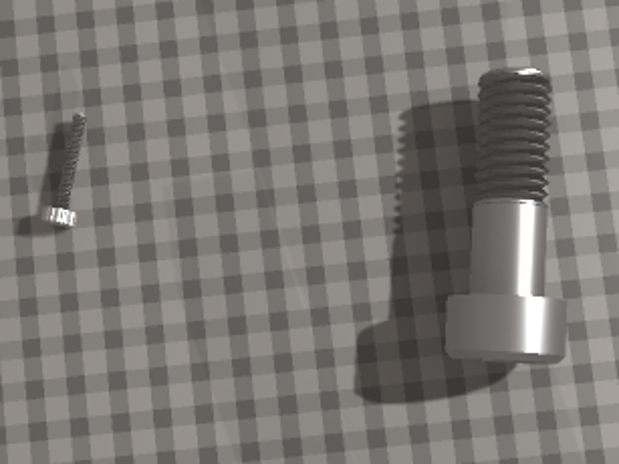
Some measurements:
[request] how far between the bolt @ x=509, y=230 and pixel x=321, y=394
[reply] 6.9 centimeters
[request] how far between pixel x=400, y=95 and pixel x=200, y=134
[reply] 5.9 centimeters
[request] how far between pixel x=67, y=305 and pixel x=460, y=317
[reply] 11.0 centimeters
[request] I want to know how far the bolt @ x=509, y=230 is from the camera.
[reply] 26.3 centimeters
